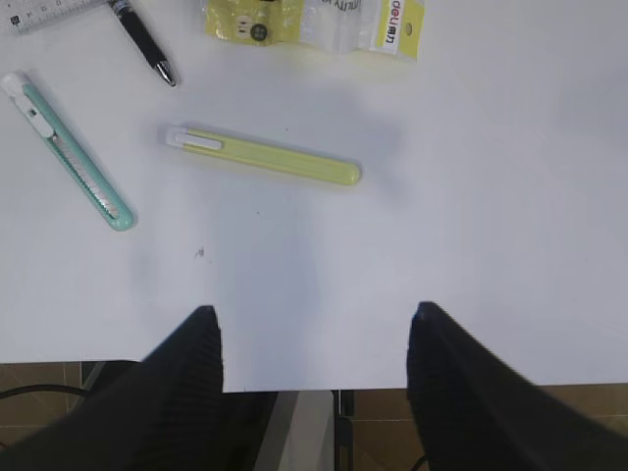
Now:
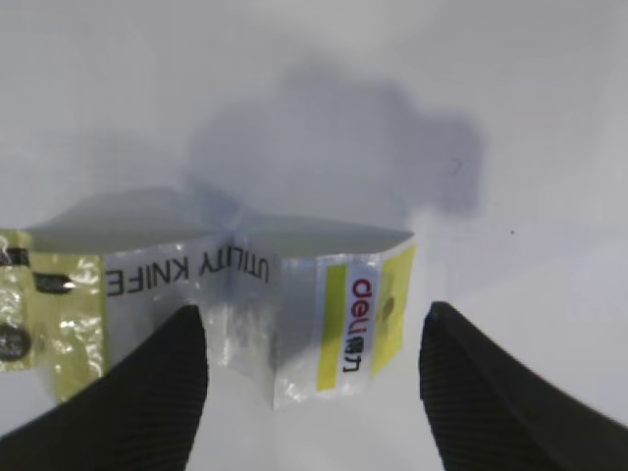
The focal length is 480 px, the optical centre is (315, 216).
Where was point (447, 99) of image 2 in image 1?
out of view
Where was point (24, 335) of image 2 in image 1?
[265, 28]
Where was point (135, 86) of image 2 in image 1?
out of view
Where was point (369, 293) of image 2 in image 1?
[399, 7]
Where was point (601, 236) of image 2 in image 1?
[515, 16]
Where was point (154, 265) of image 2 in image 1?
out of view
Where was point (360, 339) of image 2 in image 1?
[394, 28]
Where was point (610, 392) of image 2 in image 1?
[530, 107]
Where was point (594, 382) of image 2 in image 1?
[519, 98]
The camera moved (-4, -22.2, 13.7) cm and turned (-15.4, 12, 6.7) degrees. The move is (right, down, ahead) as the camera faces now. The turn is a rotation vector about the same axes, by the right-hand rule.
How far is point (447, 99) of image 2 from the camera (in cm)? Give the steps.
Match in image 1: out of view, so can't triangulate
Depth: about 12.2 cm
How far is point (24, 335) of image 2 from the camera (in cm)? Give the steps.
Match in image 1: (265, 28)
Lens distortion: small
Without the rotation = (265, 28) rotated by (15.4, -12, -6.7) degrees = (106, -144)
Shift in y = -144 - 335 = -479 px
Pixels from centre = -144 - 216 = -360 px
Depth = (focal length * move down - pixels from centre * move ahead) / shift = (480 * (-22.2) - (-360) * 13.7) / (-479) = (-10656 - (-4932)) / (-479) = -5724 / (-479) = 11.9 cm
